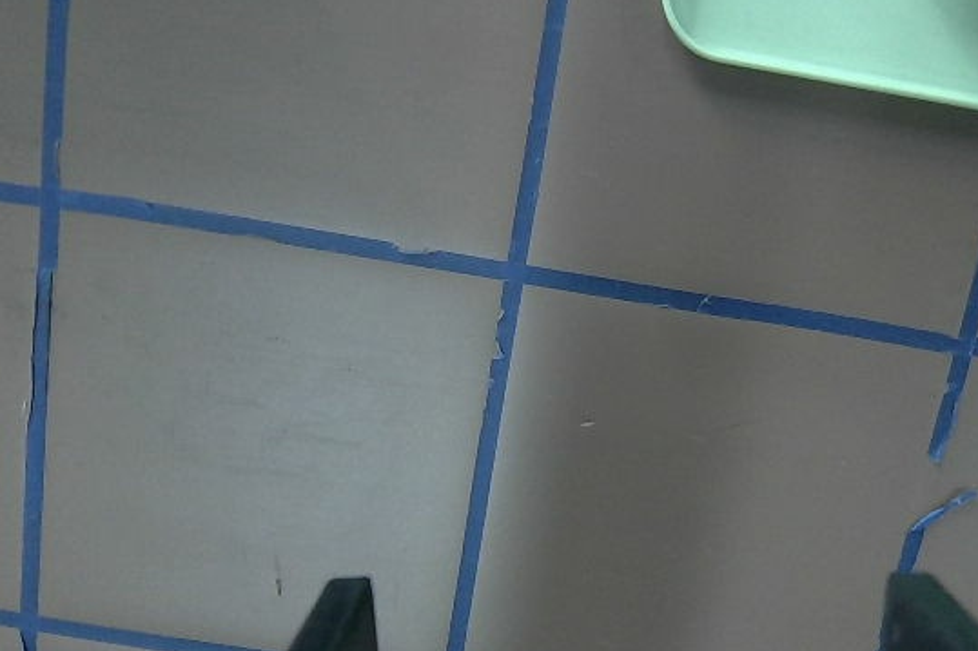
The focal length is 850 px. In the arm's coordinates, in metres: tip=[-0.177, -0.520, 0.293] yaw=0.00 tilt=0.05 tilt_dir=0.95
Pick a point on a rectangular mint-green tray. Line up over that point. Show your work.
Rectangular mint-green tray: pixel (940, 31)
Going straight down, the gripper lands at: (586, 374)
Error right in the image ≈ 0.174 m
Error up in the image ≈ 0.164 m
Image right, in the arm's axes = (cos(yaw), sin(yaw)) = (cos(0.00), sin(0.00)) = (1.000, 0.000)
Image up, in the arm's axes = (-sin(yaw), cos(yaw)) = (0.000, 1.000)
Move = error right * image right + error up * image up = 0.174 * (1.000, 0.000) + 0.164 * (0.000, 1.000) = (0.174, 0.164) m
Goal = tip + move = (-0.177, -0.520) + (0.174, 0.164) = (-0.003, -0.356) m
Length of the move = sqrt(0.174^2 + 0.164^2) = 0.239 m
Lined up already (within 0.02 m)? 0.239 >= 0.02, so no
